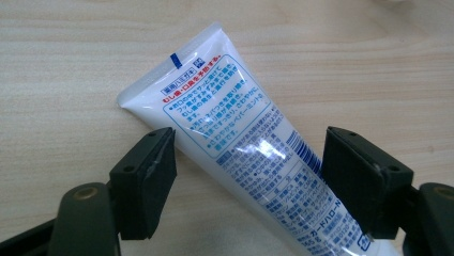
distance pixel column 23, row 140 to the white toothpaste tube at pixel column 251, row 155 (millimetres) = 100
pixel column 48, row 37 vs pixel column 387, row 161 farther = pixel column 48, row 37
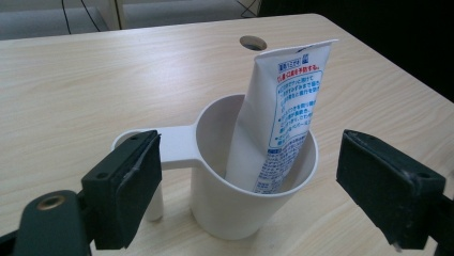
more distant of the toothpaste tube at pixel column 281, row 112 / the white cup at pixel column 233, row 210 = white cup
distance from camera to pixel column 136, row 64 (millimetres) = 314
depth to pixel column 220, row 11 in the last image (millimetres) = 1751
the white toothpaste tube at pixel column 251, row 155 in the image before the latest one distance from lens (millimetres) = 110
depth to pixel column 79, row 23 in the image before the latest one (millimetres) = 106
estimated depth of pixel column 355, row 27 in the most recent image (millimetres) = 816
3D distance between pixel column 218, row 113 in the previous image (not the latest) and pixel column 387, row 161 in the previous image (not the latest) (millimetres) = 68
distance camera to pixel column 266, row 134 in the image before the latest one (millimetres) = 112
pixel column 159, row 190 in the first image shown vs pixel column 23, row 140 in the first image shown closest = pixel column 159, row 190 in the first image shown
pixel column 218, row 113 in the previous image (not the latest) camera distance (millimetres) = 109
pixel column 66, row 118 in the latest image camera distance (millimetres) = 240
